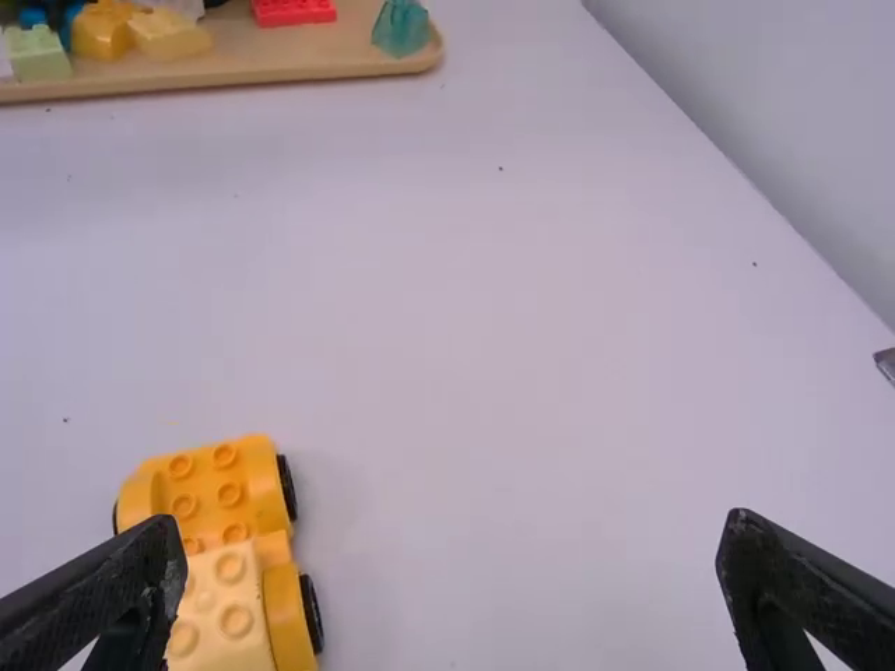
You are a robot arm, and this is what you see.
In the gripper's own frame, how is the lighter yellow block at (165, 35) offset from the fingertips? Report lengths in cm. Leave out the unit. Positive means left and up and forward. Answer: +20.5, +10.0, +37.2
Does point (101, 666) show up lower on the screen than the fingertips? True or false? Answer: true
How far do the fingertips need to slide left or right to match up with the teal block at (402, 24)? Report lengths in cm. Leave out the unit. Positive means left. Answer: +3.9
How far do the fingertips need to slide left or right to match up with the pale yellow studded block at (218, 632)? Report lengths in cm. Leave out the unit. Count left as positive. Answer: +7.0
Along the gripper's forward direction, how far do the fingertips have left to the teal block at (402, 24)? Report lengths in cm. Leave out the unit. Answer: 41.8
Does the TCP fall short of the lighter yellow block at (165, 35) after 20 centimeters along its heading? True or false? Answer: true
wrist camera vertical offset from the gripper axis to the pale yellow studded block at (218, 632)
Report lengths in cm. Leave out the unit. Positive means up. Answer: -7.6
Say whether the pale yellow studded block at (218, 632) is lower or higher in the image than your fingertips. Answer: lower
